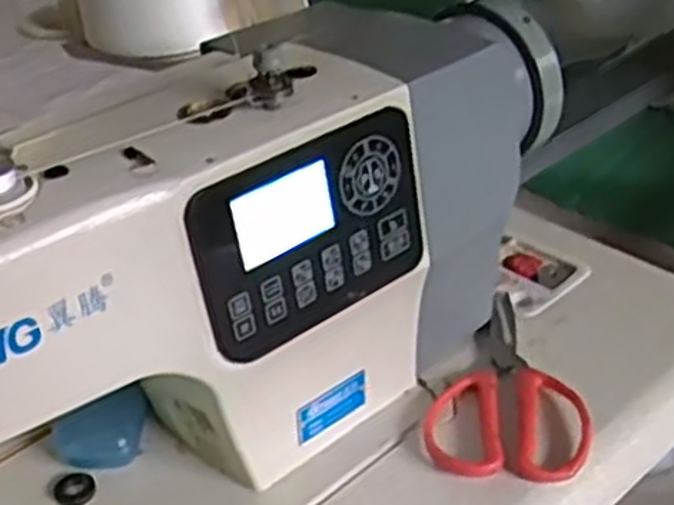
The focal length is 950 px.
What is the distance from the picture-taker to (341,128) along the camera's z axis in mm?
513

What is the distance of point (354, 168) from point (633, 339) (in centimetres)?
28.1

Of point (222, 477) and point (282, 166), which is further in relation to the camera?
point (222, 477)

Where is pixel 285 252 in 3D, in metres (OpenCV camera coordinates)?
(-0.027, 0.000, 0.509)

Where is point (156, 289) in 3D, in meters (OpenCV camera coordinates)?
(-0.089, 0.018, 0.470)

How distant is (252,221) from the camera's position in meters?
0.49

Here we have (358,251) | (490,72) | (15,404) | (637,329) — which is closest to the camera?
(15,404)

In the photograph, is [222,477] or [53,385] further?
[222,477]

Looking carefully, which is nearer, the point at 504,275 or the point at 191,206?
the point at 191,206

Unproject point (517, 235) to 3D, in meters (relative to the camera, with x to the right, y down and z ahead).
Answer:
(0.155, -0.015, 0.818)

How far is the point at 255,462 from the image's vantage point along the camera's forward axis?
574 mm

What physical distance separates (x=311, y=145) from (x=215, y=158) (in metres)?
0.05

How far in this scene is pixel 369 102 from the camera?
52.6cm

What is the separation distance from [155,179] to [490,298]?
0.33m

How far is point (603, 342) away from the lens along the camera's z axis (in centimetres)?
67.8

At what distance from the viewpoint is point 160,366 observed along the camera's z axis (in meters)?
0.49

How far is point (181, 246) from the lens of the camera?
1.543ft

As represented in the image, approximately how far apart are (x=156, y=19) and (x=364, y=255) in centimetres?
44.3

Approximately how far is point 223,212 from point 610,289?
0.38m

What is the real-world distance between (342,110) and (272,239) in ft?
0.26

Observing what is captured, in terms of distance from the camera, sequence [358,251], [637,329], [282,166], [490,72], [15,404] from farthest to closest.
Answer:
[637,329]
[490,72]
[358,251]
[282,166]
[15,404]

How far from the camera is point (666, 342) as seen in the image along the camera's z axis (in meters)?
0.69

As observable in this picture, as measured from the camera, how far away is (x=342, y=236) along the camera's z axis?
0.54 meters
